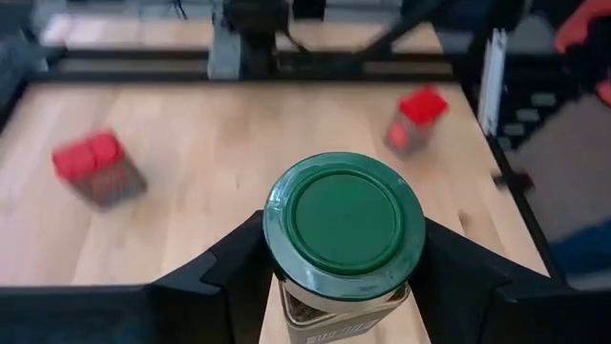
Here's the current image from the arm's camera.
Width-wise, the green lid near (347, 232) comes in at three centimetres.
